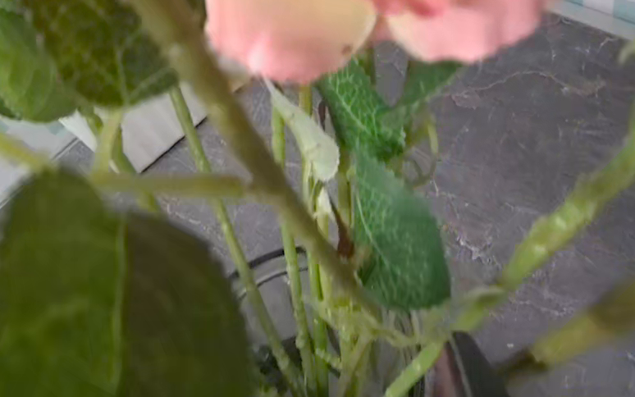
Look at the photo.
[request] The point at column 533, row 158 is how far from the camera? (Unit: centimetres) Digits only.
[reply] 46.8
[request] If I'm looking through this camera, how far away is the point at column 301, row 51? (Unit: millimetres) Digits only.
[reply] 82
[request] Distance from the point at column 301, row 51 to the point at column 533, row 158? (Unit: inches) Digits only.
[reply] 16.9
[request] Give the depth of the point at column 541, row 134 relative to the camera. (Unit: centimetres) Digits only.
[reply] 47.7
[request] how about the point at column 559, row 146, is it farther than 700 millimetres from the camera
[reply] No
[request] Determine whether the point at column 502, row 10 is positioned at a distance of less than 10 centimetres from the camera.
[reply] Yes
